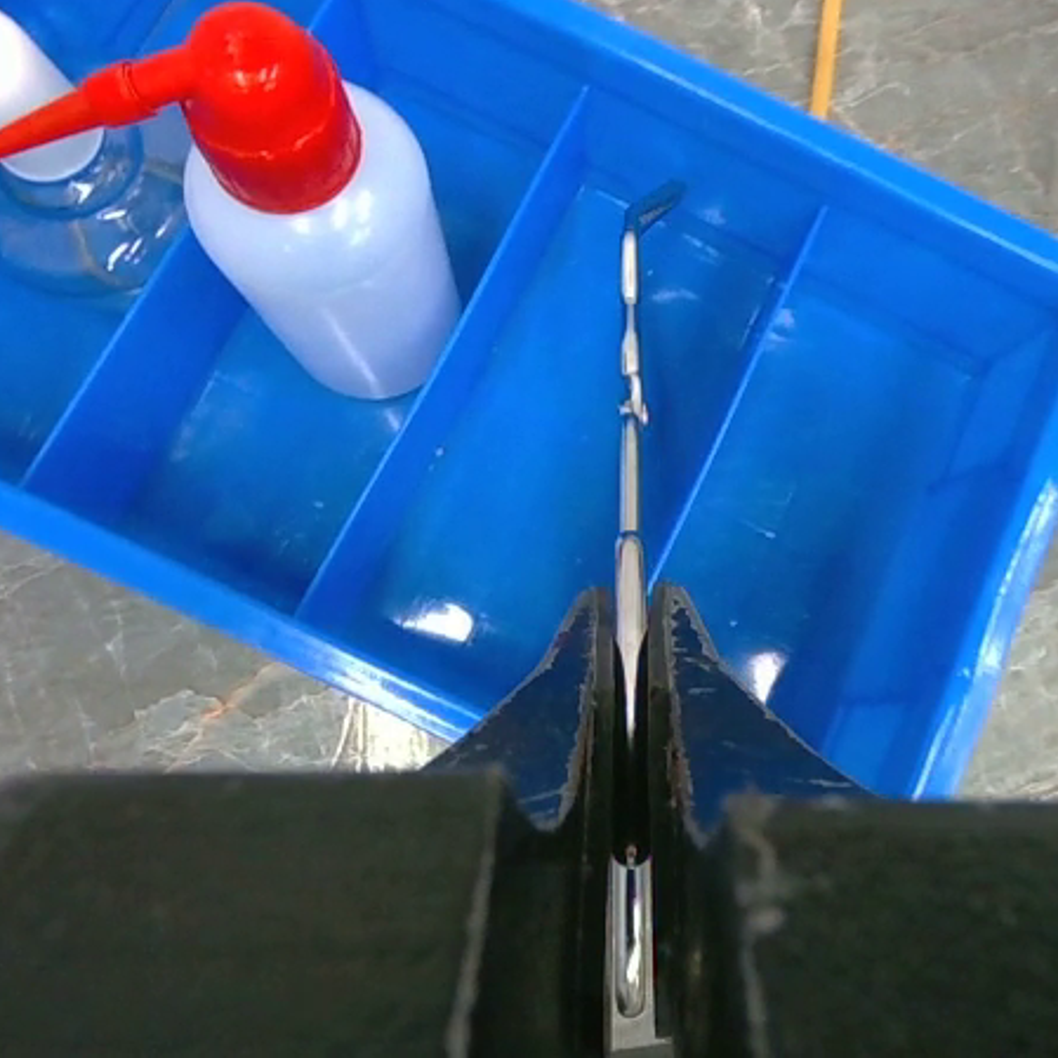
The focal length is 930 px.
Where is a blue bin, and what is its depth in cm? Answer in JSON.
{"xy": [988, 519], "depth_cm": 26.8}
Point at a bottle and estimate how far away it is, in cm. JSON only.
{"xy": [340, 246], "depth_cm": 22.0}
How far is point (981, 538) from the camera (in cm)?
26.8
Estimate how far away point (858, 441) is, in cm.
33.4
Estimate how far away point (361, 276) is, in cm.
23.2
